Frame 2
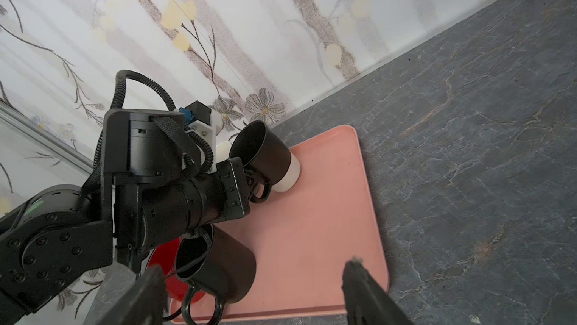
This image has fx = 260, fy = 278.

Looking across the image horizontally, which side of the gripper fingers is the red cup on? left
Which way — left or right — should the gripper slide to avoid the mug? right
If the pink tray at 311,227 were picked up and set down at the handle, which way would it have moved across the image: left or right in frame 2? left
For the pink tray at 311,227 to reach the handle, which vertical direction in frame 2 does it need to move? down
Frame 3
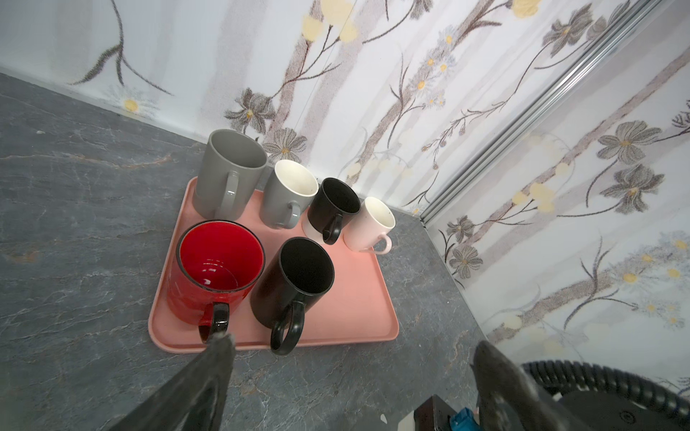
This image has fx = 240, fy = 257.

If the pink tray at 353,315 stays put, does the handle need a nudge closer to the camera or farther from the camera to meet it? farther
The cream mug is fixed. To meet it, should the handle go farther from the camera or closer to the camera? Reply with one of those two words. farther
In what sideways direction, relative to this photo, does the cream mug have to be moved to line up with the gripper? left
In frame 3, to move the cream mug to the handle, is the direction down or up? down
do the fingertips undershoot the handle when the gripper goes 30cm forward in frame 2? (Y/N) N
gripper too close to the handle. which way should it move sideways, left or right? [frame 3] right
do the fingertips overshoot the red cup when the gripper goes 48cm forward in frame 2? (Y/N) Y
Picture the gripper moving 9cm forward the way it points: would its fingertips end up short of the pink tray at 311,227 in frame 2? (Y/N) Y
